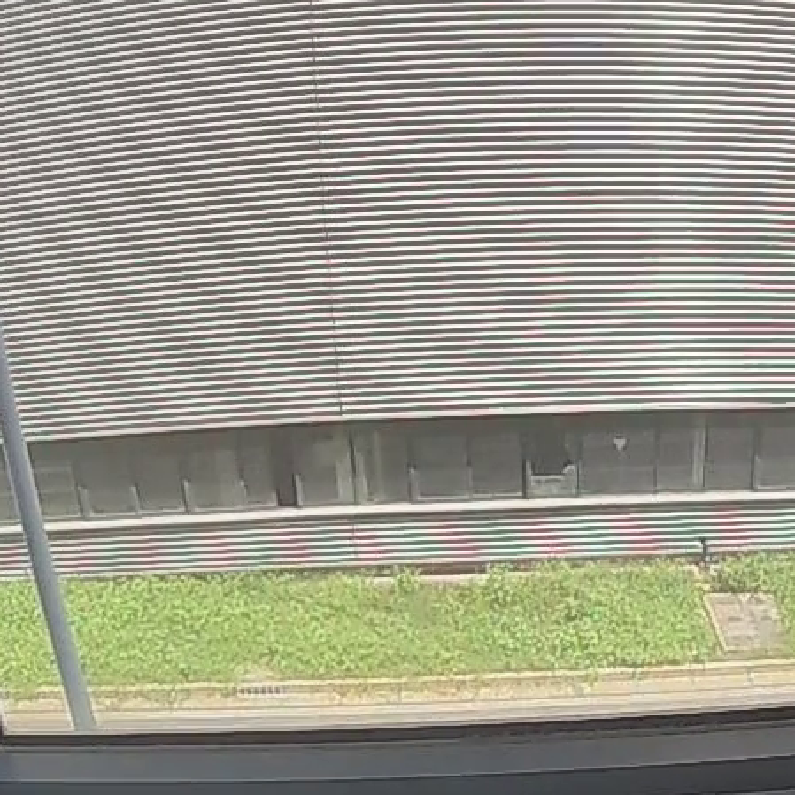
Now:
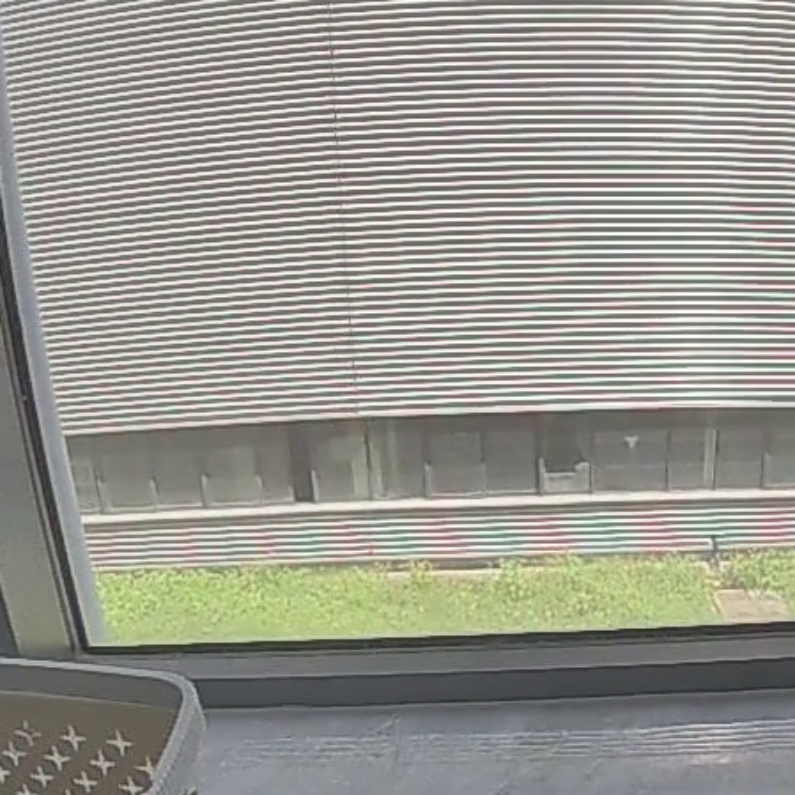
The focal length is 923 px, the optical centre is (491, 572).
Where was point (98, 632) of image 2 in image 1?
[14, 718]
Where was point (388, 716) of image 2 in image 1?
out of view
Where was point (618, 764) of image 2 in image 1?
out of view
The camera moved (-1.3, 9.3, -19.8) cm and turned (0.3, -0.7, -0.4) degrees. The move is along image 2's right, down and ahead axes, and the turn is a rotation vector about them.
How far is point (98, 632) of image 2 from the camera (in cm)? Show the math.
Same point in image 1: (14, 718)
Lens distortion: too large to triangulate
Depth by eye ≈ 124.2 cm
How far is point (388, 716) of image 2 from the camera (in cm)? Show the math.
Same point in image 1: out of view, so can't triangulate
Depth by eye ≈ 117.0 cm
